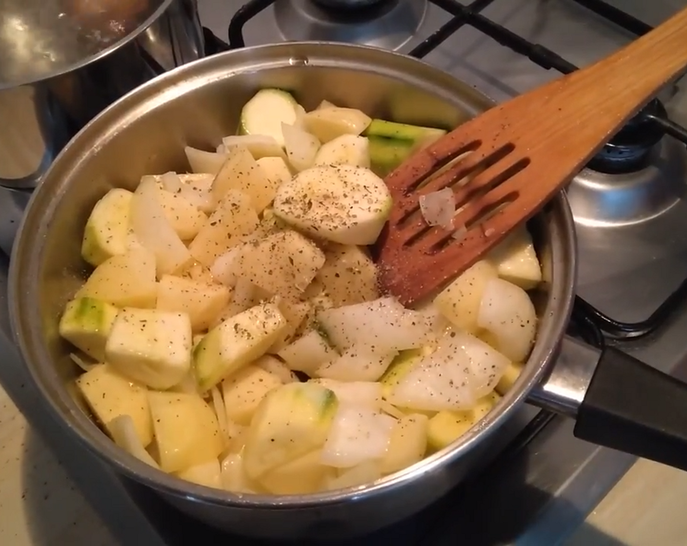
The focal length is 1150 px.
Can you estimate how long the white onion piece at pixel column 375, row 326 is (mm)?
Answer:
approx. 43 mm
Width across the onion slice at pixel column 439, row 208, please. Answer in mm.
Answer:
approx. 14 mm
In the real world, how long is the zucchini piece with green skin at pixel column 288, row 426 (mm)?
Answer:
approx. 41 mm
